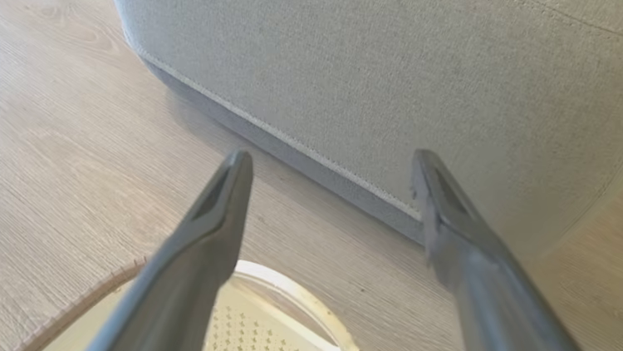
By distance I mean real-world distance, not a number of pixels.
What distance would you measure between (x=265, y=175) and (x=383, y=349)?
250mm

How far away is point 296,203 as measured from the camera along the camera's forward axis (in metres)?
0.534

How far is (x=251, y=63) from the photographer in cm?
38.9

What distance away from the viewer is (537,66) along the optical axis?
253mm

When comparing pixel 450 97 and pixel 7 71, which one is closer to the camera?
pixel 450 97

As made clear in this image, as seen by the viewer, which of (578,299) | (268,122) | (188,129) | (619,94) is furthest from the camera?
(188,129)

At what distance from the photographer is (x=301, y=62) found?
0.353 meters

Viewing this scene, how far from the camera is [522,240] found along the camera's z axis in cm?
35.7

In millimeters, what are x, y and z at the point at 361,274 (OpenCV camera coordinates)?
(58, 112, 484)

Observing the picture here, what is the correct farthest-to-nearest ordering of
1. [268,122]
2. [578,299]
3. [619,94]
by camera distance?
1. [578,299]
2. [268,122]
3. [619,94]

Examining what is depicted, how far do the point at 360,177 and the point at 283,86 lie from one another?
0.383ft

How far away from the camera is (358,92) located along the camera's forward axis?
337 millimetres

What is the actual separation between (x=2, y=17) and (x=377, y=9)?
72.8 cm

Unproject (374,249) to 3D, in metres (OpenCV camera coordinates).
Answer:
(0.076, 0.089, 0.505)

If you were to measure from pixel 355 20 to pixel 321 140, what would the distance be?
13.5 centimetres

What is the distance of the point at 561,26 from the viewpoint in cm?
24.1

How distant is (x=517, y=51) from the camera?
0.832 ft

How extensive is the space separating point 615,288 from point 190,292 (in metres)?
0.611

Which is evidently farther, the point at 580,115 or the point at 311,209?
the point at 311,209

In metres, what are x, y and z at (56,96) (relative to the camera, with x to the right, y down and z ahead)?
(-0.368, -0.115, 0.602)

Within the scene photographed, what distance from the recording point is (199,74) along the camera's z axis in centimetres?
45.3

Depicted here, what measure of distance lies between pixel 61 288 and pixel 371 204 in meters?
0.324

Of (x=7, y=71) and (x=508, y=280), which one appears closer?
(x=508, y=280)
